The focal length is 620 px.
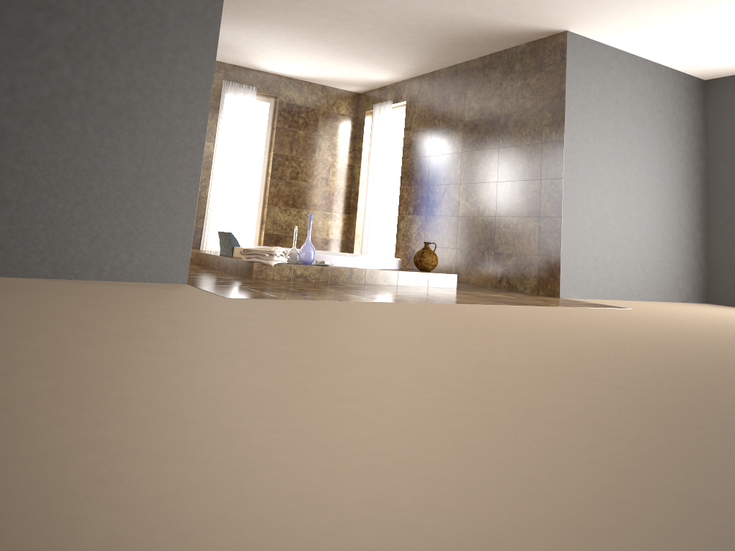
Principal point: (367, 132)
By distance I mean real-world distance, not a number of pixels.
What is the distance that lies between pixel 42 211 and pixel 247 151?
4.71 metres

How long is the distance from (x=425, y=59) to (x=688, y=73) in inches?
116

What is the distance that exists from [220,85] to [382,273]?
3879mm

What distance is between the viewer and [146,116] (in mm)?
3786

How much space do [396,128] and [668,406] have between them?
24.5ft

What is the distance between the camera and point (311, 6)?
5878 mm

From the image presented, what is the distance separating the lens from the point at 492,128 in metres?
6.63

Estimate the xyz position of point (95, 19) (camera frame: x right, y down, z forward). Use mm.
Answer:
(-1619, -673, 3686)

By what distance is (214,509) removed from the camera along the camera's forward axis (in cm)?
77

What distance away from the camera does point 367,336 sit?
7.58 feet

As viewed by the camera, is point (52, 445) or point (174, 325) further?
point (174, 325)

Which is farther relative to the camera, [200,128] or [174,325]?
[200,128]

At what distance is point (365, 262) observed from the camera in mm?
5358

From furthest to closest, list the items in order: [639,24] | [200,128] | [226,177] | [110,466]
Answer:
[226,177], [639,24], [200,128], [110,466]

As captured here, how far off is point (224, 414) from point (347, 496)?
1.35ft

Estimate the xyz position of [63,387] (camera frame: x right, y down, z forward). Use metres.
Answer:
(-0.62, 0.52, 1.26)

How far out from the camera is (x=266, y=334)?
2147 millimetres

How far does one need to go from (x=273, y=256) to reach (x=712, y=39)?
14.8 ft

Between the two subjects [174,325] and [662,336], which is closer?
[174,325]

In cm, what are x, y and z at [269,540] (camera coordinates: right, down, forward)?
(-11, 46, 70)

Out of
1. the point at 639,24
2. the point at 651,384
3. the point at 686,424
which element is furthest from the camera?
the point at 639,24

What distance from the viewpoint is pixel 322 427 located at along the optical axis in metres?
1.14

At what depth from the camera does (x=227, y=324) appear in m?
2.30
